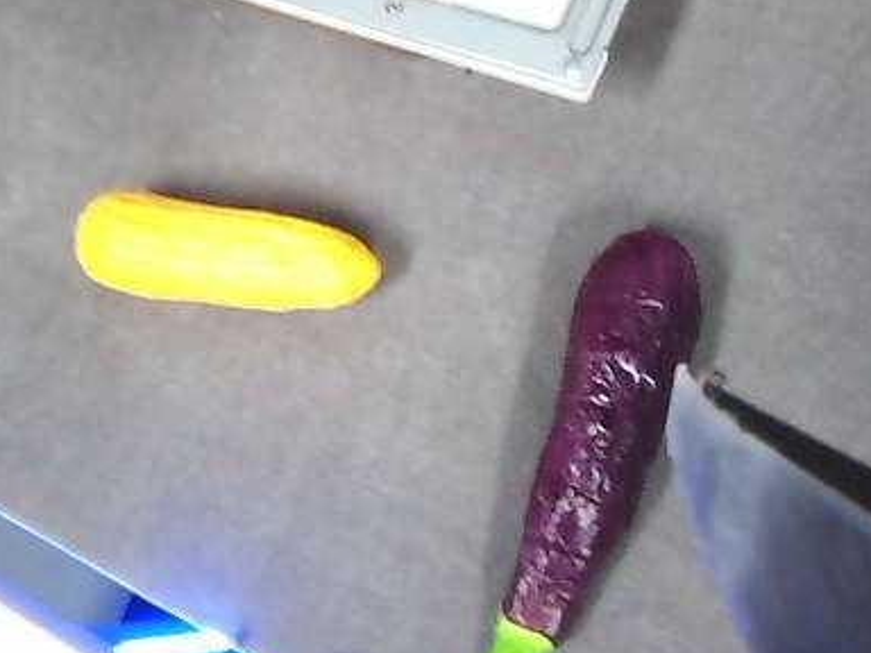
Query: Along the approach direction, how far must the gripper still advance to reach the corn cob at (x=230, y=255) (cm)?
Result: 26cm
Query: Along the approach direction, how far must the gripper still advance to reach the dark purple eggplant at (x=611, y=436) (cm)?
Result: 19cm
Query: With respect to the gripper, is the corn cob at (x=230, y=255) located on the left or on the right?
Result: left
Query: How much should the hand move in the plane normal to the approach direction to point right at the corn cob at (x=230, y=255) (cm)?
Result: left 4cm, down 10cm
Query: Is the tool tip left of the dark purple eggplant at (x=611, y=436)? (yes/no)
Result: yes
